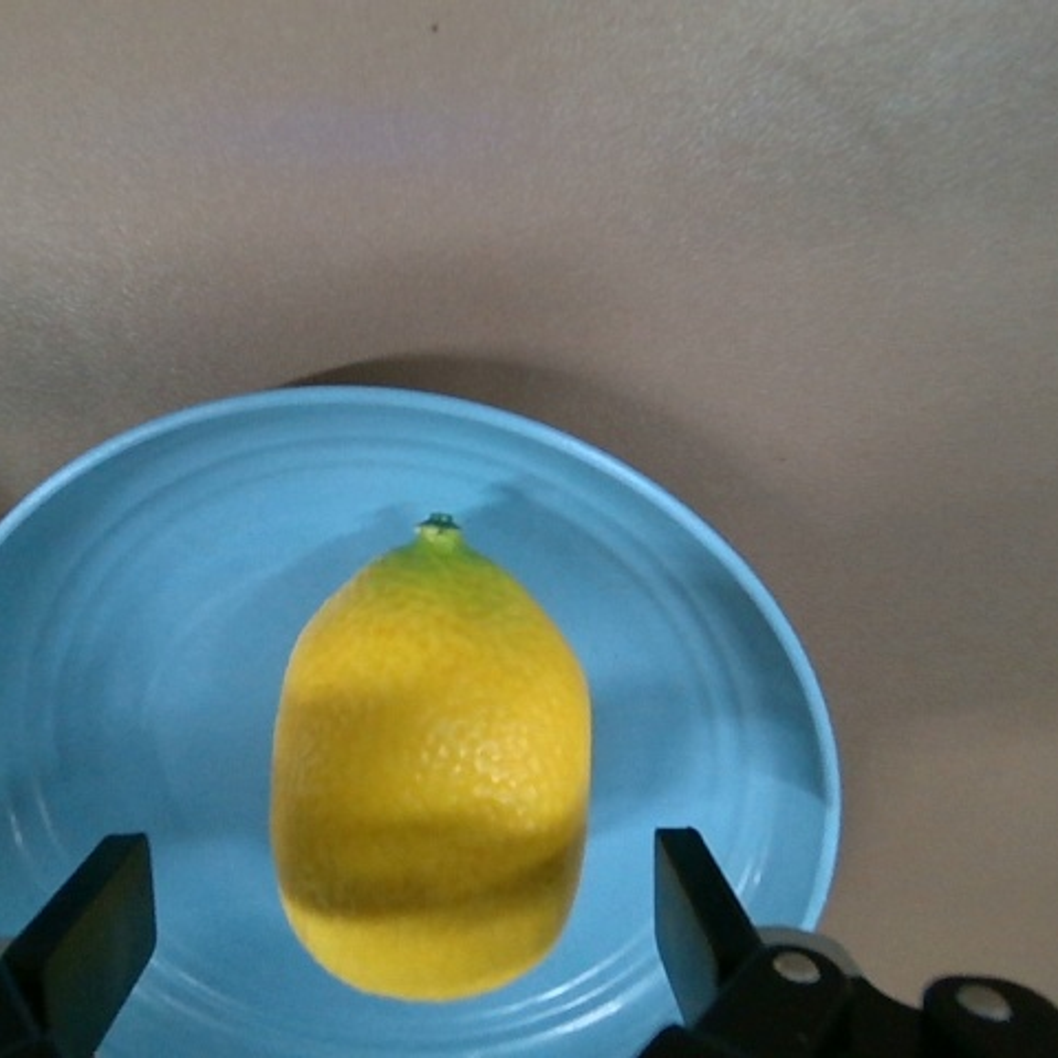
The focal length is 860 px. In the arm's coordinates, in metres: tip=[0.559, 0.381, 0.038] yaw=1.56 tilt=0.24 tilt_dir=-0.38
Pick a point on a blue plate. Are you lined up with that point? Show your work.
Blue plate: at (60, 660)
Where the gripper would land: (405, 842)
Gap right in the image ~ -0.078 m
Gap up in the image ~ 0.023 m
Image right, in the arm's axes = (cos(yaw), sin(yaw)) = (cos(1.56), sin(1.56)) = (0.011, 1.000)
Image up, in the arm's axes = (-sin(yaw), cos(yaw)) = (-1.000, 0.011)
Move = gap right * image right + gap up * image up = -0.078 * (0.011, 1.000) + 0.023 * (-1.000, 0.011) = (-0.024, -0.078) m
Target = tip + move = (0.559, 0.381) + (-0.024, -0.078) = (0.535, 0.303) m
Distance to move = sqrt((-0.024)**2 + (-0.078)**2) = 0.082 m
Lined up (within 0.02 m)? 0.082 >= 0.02, so no
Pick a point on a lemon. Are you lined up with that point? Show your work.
Lemon: at (428, 761)
Where the gripper would land: (405, 842)
Gap right in the image ~ 0.008 m
Gap up in the image ~ 0.028 m
Image right, in the arm's axes = (cos(yaw), sin(yaw)) = (cos(1.56), sin(1.56)) = (0.011, 1.000)
Image up, in the arm's axes = (-sin(yaw), cos(yaw)) = (-1.000, 0.011)
Move = gap right * image right + gap up * image up = 0.008 * (0.011, 1.000) + 0.028 * (-1.000, 0.011) = (-0.028, 0.008) m
Target = tip + move = (0.559, 0.381) + (-0.028, 0.008) = (0.531, 0.389) m
Distance to move = sqrt((-0.028)**2 + 0.008**2) = 0.029 m
Lined up (within 0.02 m)? 0.029 >= 0.02, so no
